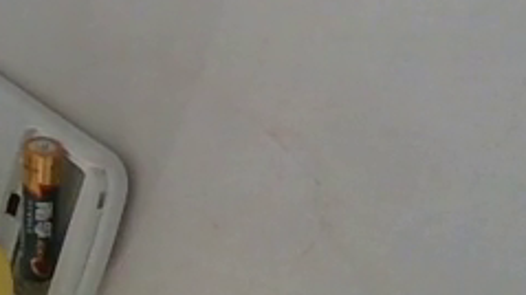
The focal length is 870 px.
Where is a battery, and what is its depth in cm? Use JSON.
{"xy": [42, 155], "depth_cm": 23.5}
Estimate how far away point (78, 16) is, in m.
0.255
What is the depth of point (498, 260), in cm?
16.0
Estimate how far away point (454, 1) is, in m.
0.168
